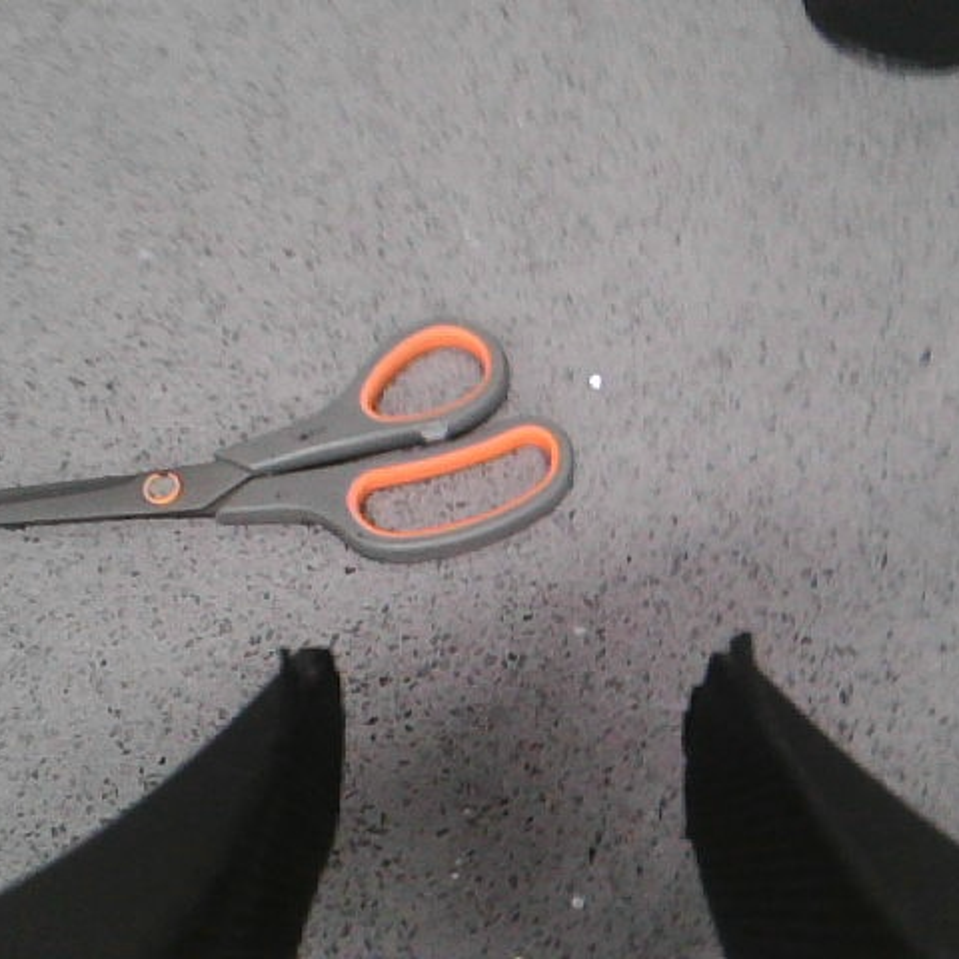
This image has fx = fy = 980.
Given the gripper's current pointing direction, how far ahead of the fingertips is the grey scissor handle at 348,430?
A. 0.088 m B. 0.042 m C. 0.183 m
C. 0.183 m
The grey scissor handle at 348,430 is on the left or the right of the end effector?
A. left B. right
A. left
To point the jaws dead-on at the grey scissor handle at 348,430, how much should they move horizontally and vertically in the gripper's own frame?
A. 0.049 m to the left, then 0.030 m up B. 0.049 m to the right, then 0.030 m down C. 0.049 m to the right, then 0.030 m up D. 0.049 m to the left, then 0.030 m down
D. 0.049 m to the left, then 0.030 m down
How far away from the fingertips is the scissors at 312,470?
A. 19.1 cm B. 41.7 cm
A. 19.1 cm
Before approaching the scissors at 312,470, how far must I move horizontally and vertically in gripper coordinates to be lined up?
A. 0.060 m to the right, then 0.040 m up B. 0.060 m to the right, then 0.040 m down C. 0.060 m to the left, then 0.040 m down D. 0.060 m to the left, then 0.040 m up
C. 0.060 m to the left, then 0.040 m down
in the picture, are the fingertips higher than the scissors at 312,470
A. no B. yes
A. no
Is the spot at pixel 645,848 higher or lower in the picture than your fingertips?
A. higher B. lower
B. lower
